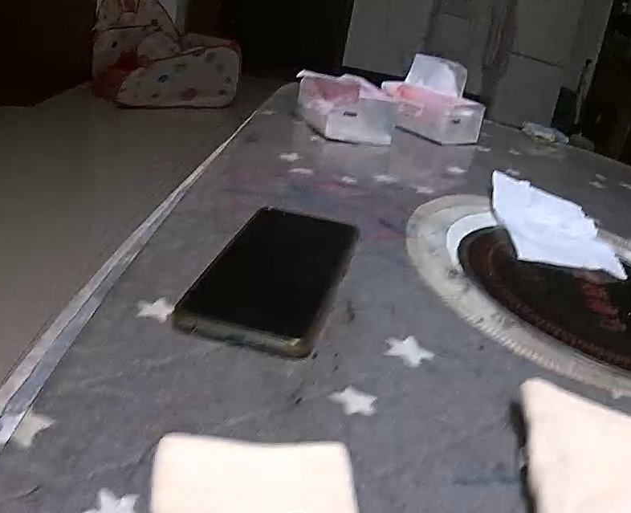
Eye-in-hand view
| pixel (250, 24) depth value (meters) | 4.44 |
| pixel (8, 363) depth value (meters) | 1.25 |
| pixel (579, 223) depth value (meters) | 0.56 |
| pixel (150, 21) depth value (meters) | 3.66 |
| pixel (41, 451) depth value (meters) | 0.21 |
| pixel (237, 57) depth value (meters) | 3.26 |
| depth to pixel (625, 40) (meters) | 3.96 |
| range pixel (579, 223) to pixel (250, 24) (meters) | 4.34 |
